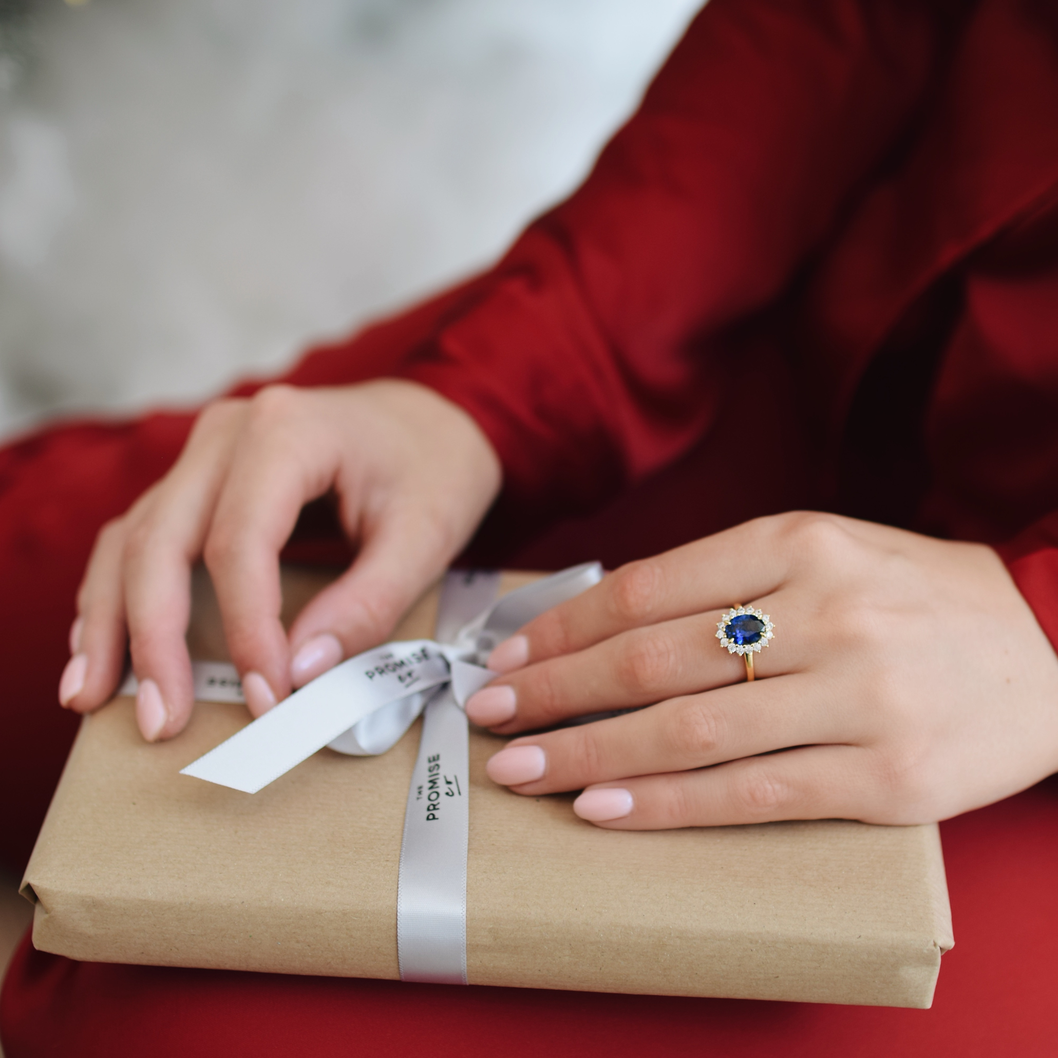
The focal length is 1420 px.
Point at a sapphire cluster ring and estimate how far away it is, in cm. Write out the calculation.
Pixel: (745, 634)
Edges: (739, 606), (753, 679)
Size in the image = sqrt((753 - 739)^2 + (679 - 606)^2) = 74 px
Physical size ≈ 1.8 cm
Depth = focal length * physical size / size in the image = 1420 * 1.8 / 74 = 34.5 cm
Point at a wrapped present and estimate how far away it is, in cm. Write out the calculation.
Pixel: (511, 880)
Edges: (48, 817), (949, 931)
Size in the image = sqrt((949 - 48)^2 + (931 - 817)^2) = 908 px
Physical size ≈ 21.2 cm
Depth = focal length * physical size / size in the image = 1420 * 21.2 / 908 = 33.2 cm
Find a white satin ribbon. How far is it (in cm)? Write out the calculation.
Pixel: (377, 724)
Edges: (402, 978), (449, 575)
Size in the image = sqrt((449 - 402)^2 + (978 - 575)^2) = 406 px
Physical size ≈ 10.1 cm
Depth = focal length * physical size / size in the image = 1420 * 10.1 / 406 = 35.3 cm
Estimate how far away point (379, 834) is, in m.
0.34
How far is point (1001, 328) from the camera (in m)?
0.41
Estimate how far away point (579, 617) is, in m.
0.37
